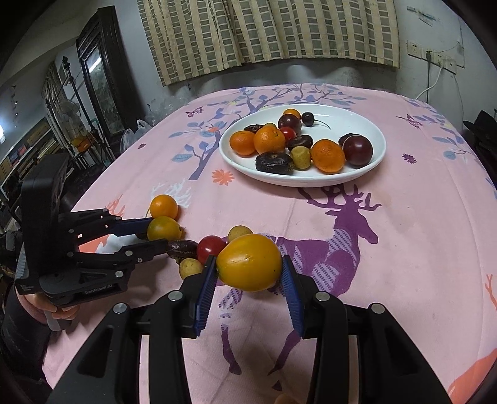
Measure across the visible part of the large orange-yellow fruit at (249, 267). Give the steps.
Real size ≈ 3.7 cm
Opposite edges: (244, 235), (254, 291)
Apparent size = sqrt((254 - 244)^2 + (291 - 235)^2) = 57 px
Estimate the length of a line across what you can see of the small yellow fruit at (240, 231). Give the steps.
Real size ≈ 2.0 cm
Opposite edges: (227, 236), (248, 228)
Apparent size = sqrt((248 - 227)^2 + (236 - 228)^2) = 22 px
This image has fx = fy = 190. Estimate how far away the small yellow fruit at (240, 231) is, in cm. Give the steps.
Depth = focal length * real size / apparent size = 190 * 2.0 / 22 = 17.3 cm
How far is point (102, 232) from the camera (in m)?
0.171
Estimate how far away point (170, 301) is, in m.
0.069
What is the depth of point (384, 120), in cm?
30.4
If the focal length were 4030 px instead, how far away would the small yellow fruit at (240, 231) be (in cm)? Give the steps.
Depth = focal length * real size / apparent size = 4030 * 2.0 / 22 = 366.4 cm
